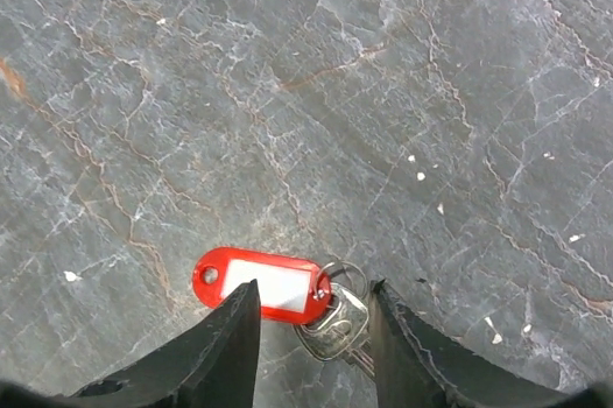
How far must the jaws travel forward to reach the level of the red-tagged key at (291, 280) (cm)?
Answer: 1.5 cm
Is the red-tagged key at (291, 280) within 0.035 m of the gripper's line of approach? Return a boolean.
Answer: true
